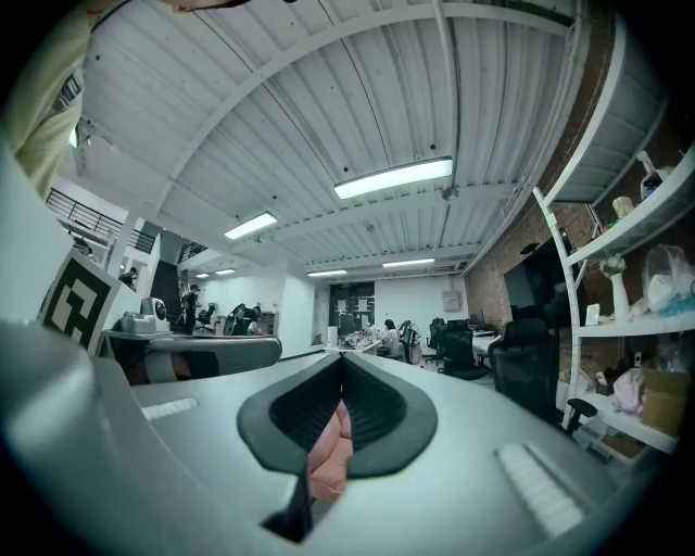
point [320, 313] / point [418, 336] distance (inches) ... 135.6
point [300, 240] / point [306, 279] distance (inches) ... 71.7
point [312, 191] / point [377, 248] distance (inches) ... 85.7
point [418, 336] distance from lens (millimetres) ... 2292
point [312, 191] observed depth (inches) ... 85.8
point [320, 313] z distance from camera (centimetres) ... 515.0
